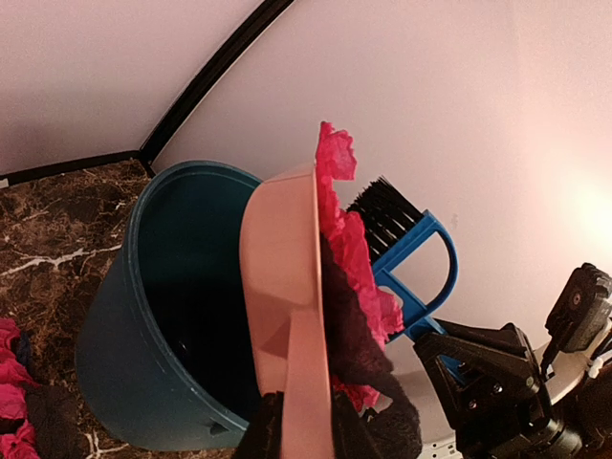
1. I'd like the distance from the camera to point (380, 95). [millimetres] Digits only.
505
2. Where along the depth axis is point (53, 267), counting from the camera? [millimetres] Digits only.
357
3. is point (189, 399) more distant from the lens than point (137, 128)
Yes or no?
no
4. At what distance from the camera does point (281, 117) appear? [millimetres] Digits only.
573
